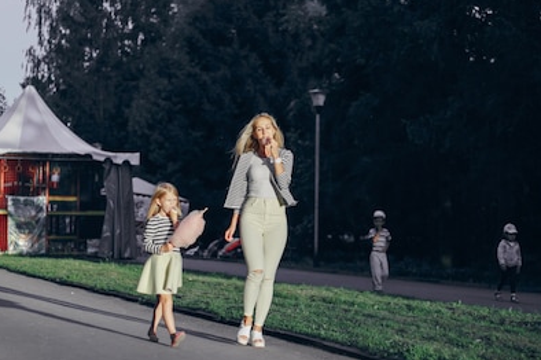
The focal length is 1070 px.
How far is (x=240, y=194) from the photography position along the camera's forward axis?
384 inches

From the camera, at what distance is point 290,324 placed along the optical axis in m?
11.3

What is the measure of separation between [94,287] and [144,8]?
4776 cm

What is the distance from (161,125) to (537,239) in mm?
19836

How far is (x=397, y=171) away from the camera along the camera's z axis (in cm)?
3050

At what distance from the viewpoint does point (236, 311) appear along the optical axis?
42.1 feet

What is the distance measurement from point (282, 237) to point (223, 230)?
33.1 meters

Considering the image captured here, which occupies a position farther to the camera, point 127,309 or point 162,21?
point 162,21

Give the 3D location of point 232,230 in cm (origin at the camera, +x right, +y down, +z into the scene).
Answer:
(-35, 46, 989)

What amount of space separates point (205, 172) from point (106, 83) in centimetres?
1789

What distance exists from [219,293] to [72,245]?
15166 mm

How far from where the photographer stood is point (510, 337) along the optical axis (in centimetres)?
1088

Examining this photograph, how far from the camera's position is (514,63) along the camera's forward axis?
22983mm

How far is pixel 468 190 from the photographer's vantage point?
2899 centimetres

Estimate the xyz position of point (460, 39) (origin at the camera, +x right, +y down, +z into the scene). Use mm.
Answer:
(4686, -3468, 26288)

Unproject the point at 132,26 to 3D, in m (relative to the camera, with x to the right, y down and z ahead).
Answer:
(-8.09, -8.98, 62.76)

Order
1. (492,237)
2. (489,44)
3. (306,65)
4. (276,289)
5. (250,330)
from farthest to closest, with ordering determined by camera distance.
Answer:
(306,65), (492,237), (489,44), (276,289), (250,330)

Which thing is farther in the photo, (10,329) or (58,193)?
(58,193)

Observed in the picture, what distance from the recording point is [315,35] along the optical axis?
36.3 metres

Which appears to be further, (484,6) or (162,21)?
(162,21)

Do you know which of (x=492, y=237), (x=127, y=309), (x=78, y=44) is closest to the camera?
(x=127, y=309)

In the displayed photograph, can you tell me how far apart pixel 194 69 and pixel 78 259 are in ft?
53.3

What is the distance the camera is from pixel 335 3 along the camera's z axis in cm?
3202
